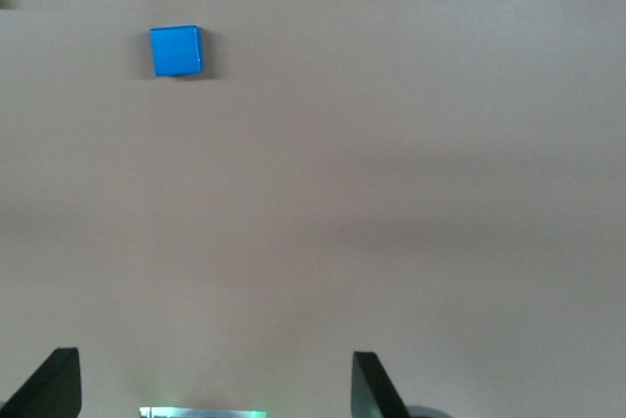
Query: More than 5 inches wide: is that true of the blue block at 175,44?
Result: No
